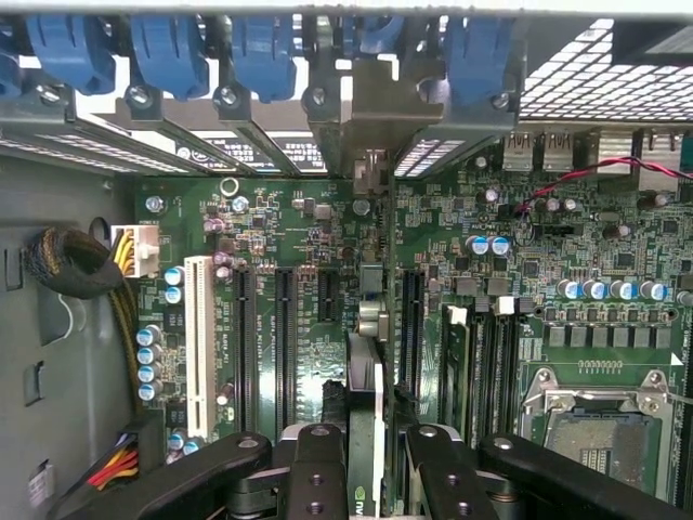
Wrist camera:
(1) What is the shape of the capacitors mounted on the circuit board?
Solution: The capacitors are cylindrical.
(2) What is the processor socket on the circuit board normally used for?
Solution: It is normally used to hold a processor and connect it electrically to the motherboard.
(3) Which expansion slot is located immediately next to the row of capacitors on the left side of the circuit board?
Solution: The long white slot is immediately next to those capacitors.
(4) Which one is closer to the lens, the motherboard near <291, 216> or the blue latches near <173, 53>, in this image?
Solution: the blue latches
